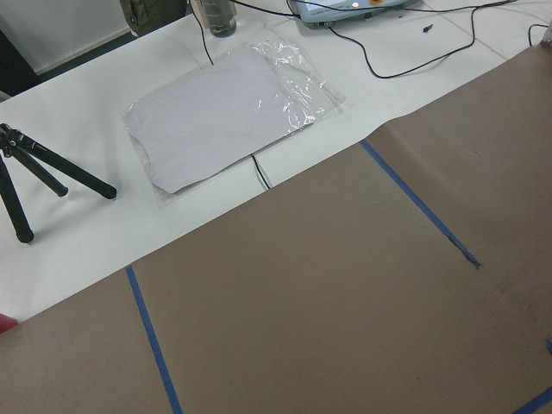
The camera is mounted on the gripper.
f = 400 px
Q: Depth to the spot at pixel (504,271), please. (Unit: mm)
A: 495 millimeters.
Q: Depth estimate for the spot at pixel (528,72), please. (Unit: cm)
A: 65.2 centimeters.
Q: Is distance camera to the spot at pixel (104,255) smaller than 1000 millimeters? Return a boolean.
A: True
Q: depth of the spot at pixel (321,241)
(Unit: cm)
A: 55.6 centimeters.
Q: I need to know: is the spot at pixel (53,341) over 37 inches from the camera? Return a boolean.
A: False
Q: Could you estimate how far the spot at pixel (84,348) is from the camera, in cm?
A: 53.3 centimeters.
